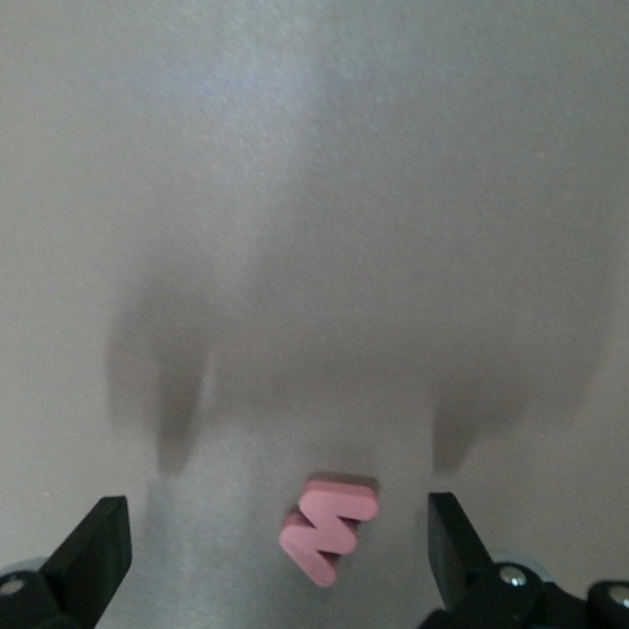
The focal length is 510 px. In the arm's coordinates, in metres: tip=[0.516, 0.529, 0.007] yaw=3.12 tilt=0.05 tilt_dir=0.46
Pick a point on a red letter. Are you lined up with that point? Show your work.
Red letter: pixel (332, 530)
Going straight down, the gripper lands at: (283, 484)
Gap right in the picture ~ 0.017 m
Gap up in the picture ~ -0.013 m
Picture right, in the arm's axes = (cos(yaw), sin(yaw)) = (cos(3.12), sin(3.12)) = (-1.000, 0.022)
Picture up, in the arm's axes = (-sin(yaw), cos(yaw)) = (-0.022, -1.000)
Move = gap right * picture right + gap up * picture up = 0.017 * (-1.000, 0.022) + (-0.013) * (-0.022, -1.000) = (-0.017, 0.013) m
New position = tip + move = (0.516, 0.529) + (-0.017, 0.013) = (0.499, 0.542) m
Distance to move = sqrt((-0.017)**2 + 0.013**2) = 0.021 m
Lined up (within 0.02 m)? 0.021 >= 0.02, so no
